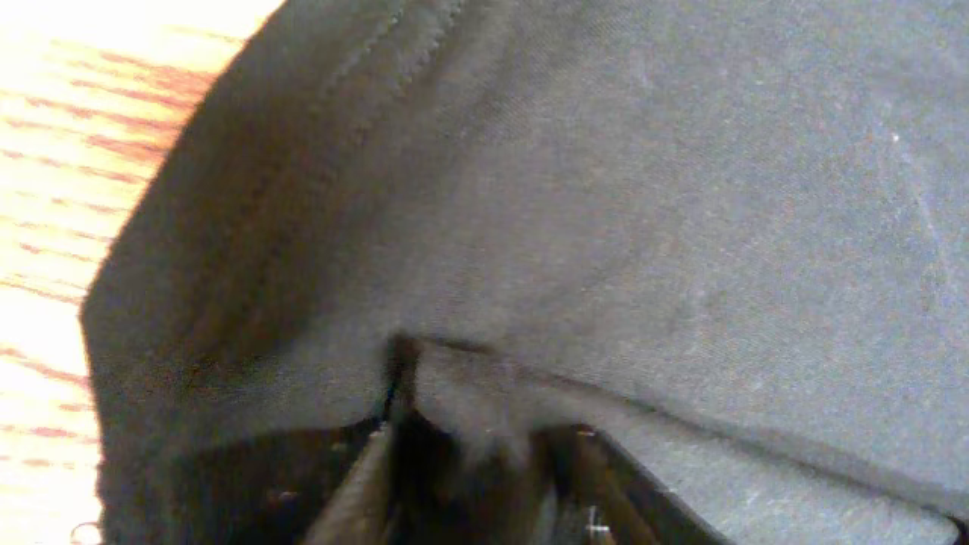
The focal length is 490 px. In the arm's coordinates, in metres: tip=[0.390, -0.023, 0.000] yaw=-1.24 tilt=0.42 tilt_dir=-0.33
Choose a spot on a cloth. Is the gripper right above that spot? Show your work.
Cloth: at (630, 189)
Spot straight below the gripper: (477, 439)
Gap right in the image ≈ 0.034 m
Gap up in the image ≈ 0.051 m
Image right, in the arm's axes = (cos(yaw), sin(yaw)) = (cos(-1.24), sin(-1.24)) = (0.325, -0.946)
Image up, in the arm's axes = (-sin(yaw), cos(yaw)) = (0.946, 0.325)
Move = gap right · image right + gap up · image up = 0.034 · (0.325, -0.946) + 0.051 · (0.946, 0.325) = (0.059, -0.016) m
Target = tip + move = (0.390, -0.023) + (0.059, -0.016) = (0.449, -0.039) m
Distance to move = √(0.059² + (-0.016)²) = 0.061 m
Lined up (within 0.02 m)? 0.061 ≥ 0.02, so no
